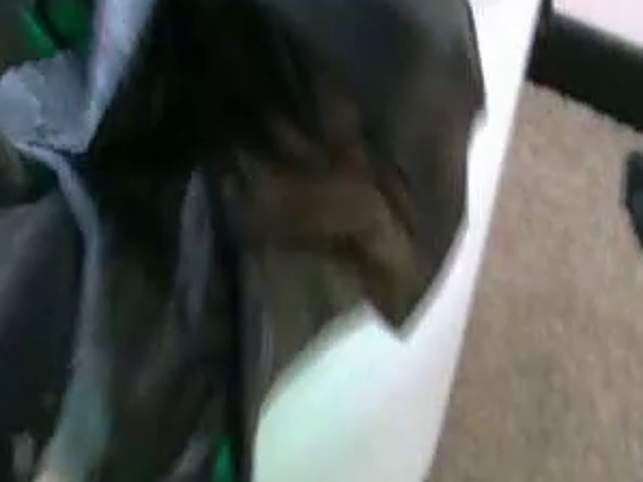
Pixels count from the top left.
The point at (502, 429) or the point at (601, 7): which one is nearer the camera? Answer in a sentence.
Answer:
Looking at the point at (502, 429) and the point at (601, 7), what sits nearer the lens is the point at (502, 429).
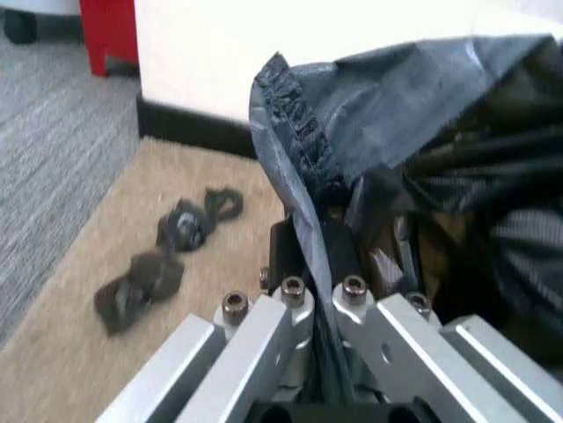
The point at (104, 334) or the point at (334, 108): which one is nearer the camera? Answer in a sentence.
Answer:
Looking at the point at (104, 334) and the point at (334, 108), what sits nearer the lens is the point at (334, 108).
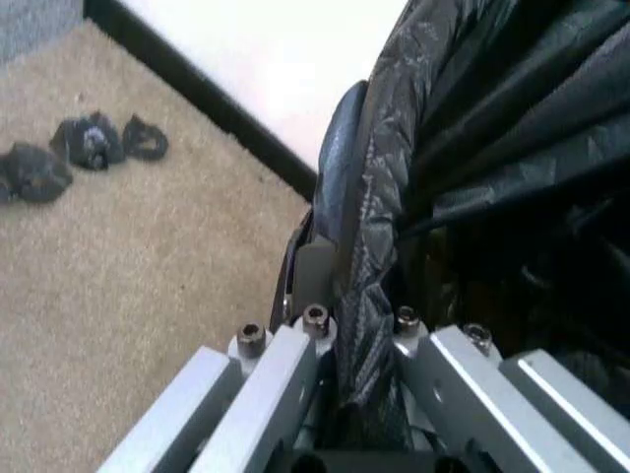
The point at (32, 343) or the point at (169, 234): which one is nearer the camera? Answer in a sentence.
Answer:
Looking at the point at (32, 343) and the point at (169, 234), what sits nearer the lens is the point at (32, 343).
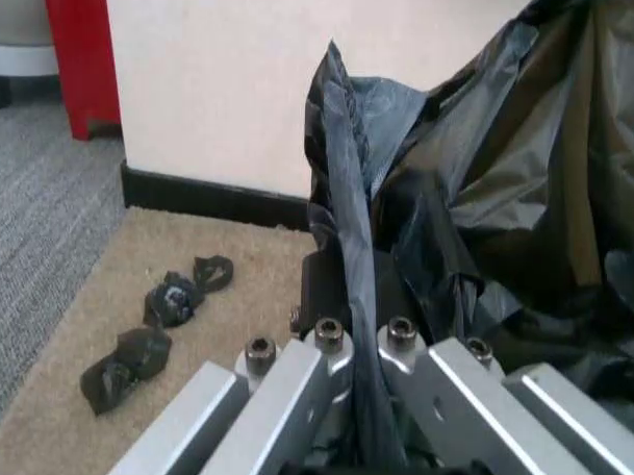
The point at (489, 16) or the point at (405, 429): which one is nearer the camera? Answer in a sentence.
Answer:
Looking at the point at (489, 16) and the point at (405, 429), what sits nearer the lens is the point at (405, 429).
